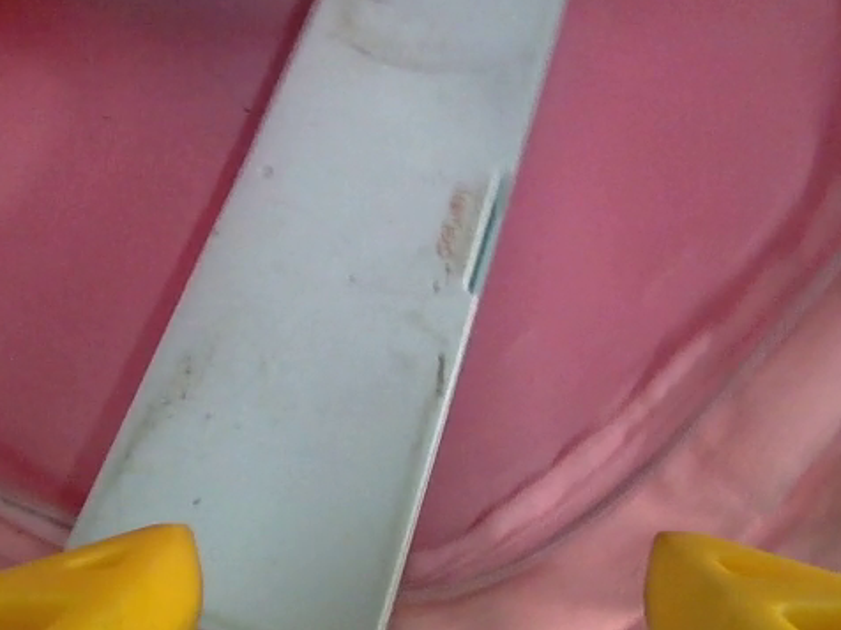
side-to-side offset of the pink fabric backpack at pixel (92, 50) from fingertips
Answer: left: 9.6cm
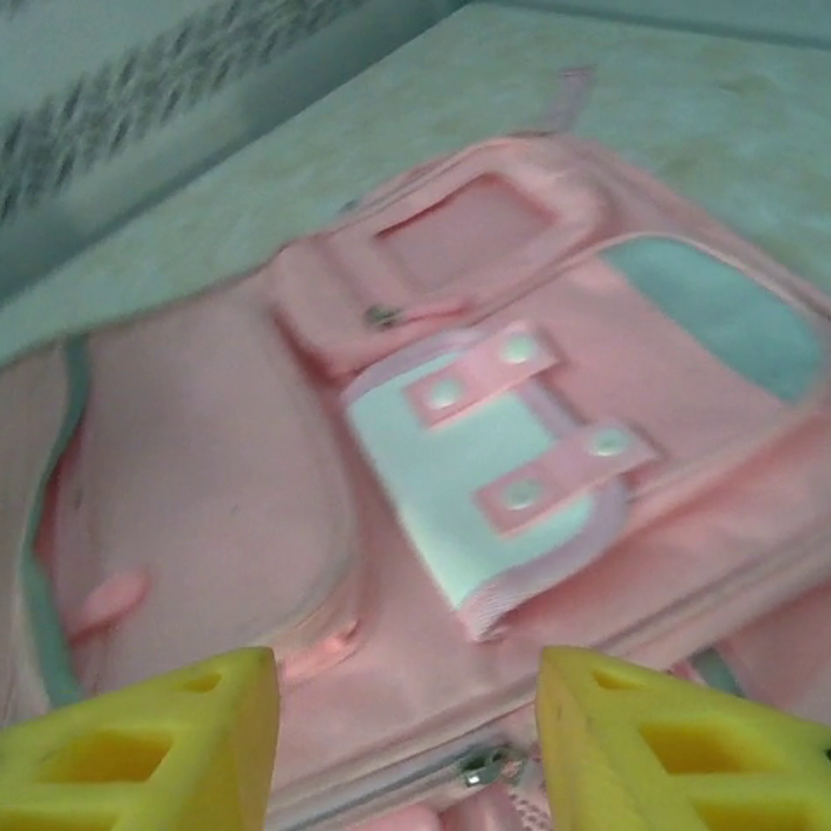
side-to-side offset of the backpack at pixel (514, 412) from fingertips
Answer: right: 3.7cm
